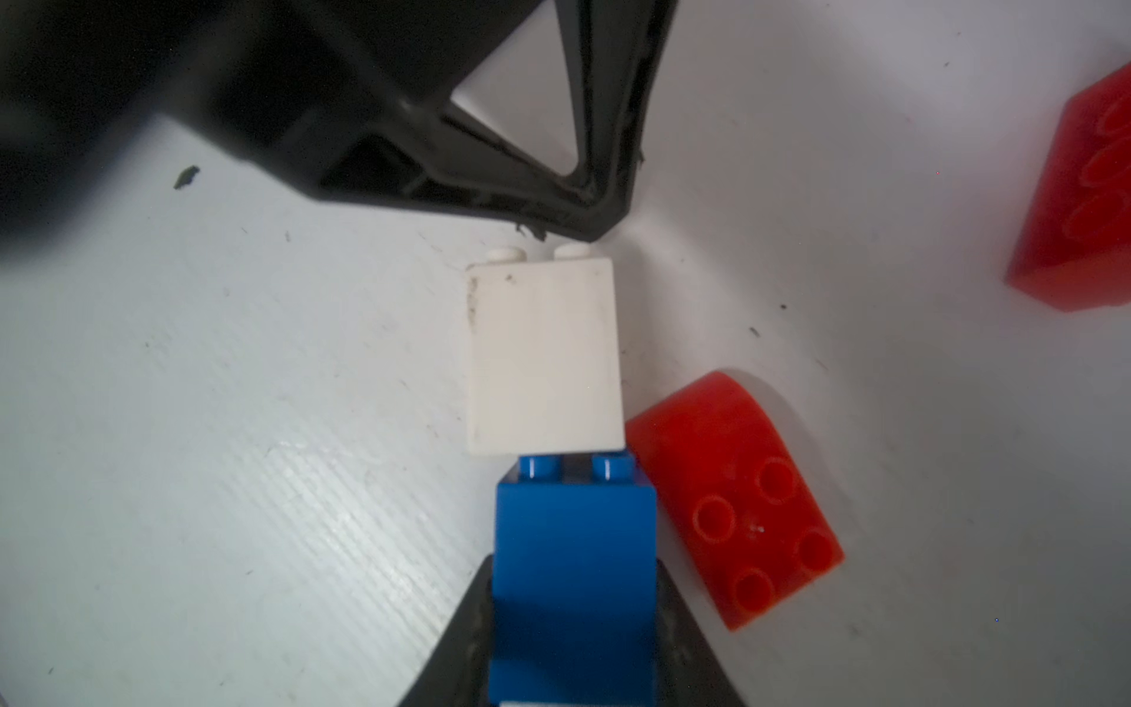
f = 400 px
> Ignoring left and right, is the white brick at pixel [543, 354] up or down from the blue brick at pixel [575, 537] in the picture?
up
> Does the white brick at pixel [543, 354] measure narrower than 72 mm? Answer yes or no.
Yes
